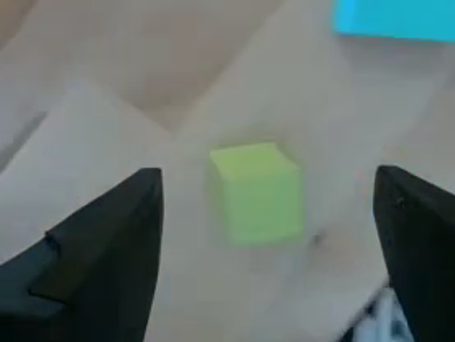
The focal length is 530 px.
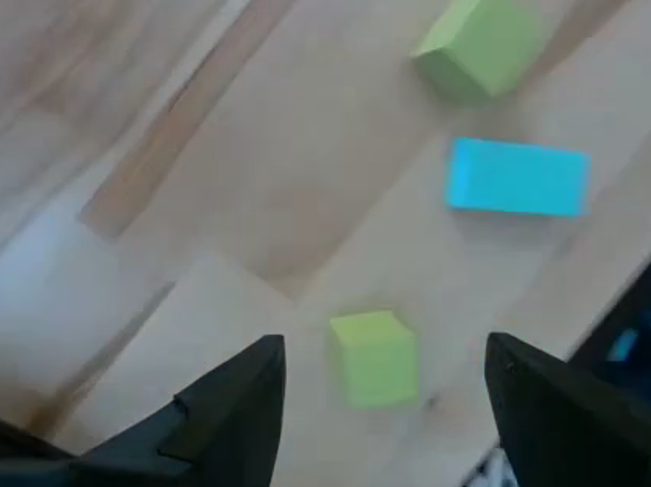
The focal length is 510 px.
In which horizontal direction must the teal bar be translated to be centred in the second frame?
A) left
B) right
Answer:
A
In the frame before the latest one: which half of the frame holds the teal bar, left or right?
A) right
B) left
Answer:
A
